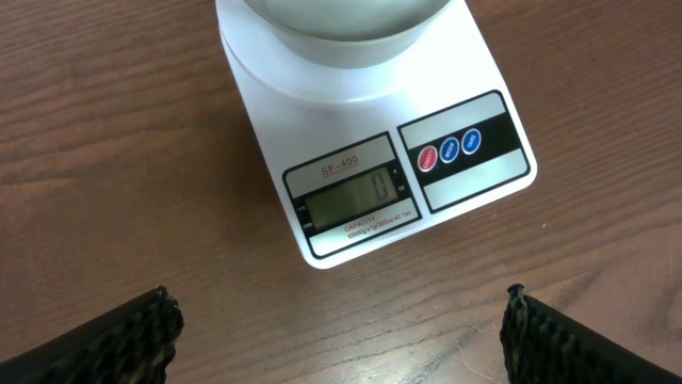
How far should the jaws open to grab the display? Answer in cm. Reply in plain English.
About 2.0 cm.

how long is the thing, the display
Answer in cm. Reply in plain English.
5.1 cm, roughly.

